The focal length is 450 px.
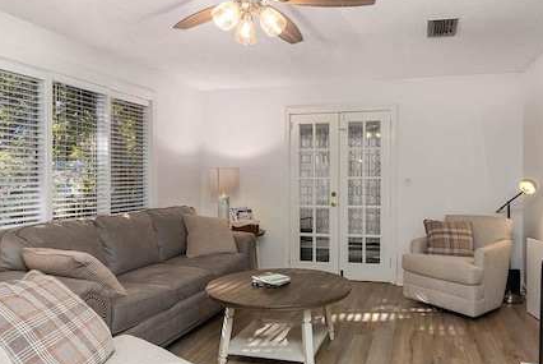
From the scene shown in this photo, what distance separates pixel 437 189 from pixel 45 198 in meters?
3.86

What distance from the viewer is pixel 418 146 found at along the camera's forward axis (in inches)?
199

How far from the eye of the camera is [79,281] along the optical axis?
266 centimetres

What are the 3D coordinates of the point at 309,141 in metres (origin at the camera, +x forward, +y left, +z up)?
(5.53, -0.47, 0.49)

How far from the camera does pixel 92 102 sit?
4323mm

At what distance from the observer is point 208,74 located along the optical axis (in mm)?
5123

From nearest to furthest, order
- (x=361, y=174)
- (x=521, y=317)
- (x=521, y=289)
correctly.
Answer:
(x=521, y=317)
(x=521, y=289)
(x=361, y=174)

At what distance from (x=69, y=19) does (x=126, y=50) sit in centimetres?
76

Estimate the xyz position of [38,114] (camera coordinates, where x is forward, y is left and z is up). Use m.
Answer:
(3.75, 1.77, 0.51)

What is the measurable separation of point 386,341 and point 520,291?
211 centimetres

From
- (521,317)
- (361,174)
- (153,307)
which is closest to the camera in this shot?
(153,307)

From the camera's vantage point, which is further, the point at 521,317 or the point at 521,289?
the point at 521,289

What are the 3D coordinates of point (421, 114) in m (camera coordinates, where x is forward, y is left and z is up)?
(5.06, -1.71, 0.77)

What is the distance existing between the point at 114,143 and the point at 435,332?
3.38 m

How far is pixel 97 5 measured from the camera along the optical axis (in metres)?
3.24

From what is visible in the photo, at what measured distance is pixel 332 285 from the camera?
3003 millimetres

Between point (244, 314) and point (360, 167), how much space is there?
7.41 feet

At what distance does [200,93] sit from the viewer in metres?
5.97

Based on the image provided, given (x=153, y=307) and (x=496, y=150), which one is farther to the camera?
(x=496, y=150)

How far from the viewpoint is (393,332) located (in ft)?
11.1

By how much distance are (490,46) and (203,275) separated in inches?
122

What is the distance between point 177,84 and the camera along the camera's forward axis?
18.0 feet
